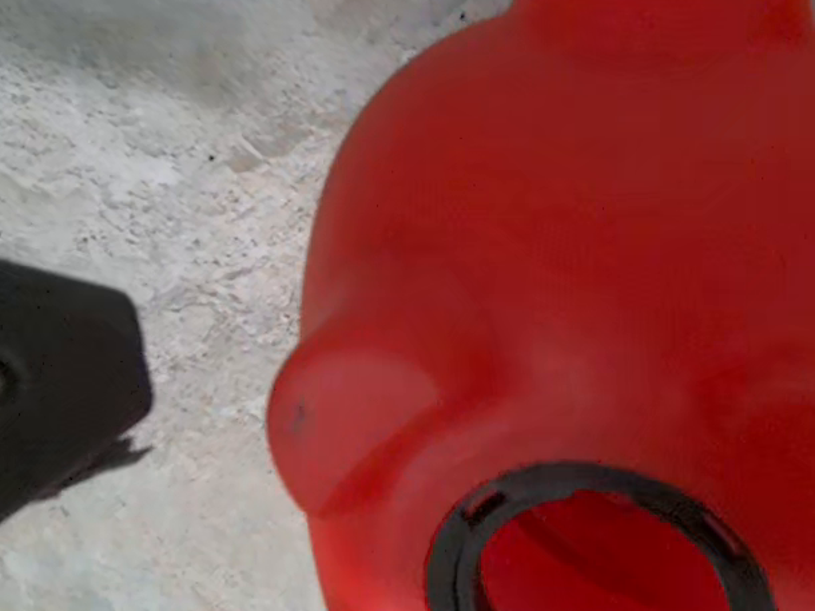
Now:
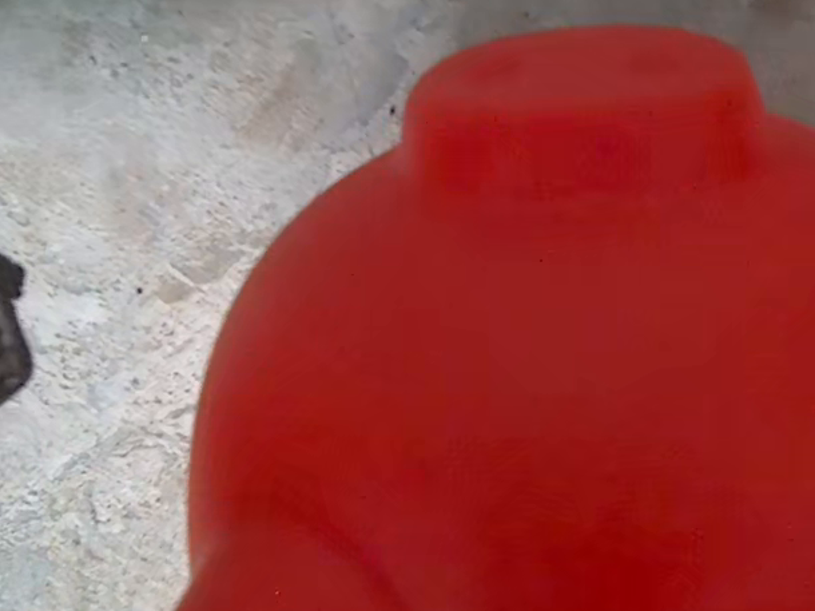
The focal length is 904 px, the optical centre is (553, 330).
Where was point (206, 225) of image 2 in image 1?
[280, 103]
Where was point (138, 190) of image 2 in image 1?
[222, 65]
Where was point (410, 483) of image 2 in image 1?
[515, 229]
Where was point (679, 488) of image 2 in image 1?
[728, 247]
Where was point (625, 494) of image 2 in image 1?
[686, 246]
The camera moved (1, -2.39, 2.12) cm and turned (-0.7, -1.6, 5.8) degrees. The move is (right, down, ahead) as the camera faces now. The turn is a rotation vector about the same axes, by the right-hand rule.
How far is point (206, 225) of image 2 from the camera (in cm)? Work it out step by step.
Match in image 1: (280, 103)
Lens distortion: small, but non-square pixels can throw off triangulation
Depth ≈ 18.1 cm
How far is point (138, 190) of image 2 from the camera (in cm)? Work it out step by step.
Match in image 1: (222, 65)
Lens distortion: small, but non-square pixels can throw off triangulation
Depth ≈ 18.2 cm
